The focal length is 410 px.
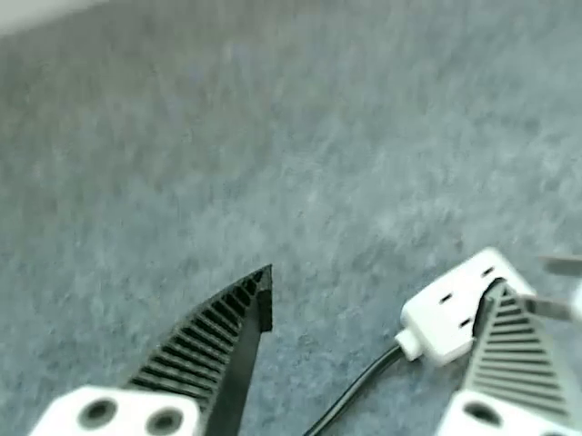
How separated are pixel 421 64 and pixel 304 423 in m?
0.220

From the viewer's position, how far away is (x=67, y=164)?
0.873 ft

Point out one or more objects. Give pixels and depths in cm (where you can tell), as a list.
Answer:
- black cord (350, 400)
- white socket block (452, 310): 17.1 cm

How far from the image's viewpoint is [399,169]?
0.228 m

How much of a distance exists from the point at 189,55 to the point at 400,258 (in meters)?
0.213

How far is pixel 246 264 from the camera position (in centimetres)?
21.4

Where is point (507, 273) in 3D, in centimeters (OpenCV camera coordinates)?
(9.2, 2.4, 17.5)

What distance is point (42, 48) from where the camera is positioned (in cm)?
33.2

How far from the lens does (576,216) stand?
201 millimetres

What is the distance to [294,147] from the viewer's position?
24.6cm

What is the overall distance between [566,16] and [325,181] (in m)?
0.199

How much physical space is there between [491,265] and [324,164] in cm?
10.3

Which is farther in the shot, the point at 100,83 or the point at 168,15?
the point at 168,15

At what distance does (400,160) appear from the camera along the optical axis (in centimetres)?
23.1

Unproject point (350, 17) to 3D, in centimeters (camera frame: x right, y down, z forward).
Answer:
(4.3, -14.3, 29.6)

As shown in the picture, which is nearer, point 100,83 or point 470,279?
point 470,279

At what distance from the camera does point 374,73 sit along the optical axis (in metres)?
0.266

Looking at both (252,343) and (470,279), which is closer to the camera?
(252,343)
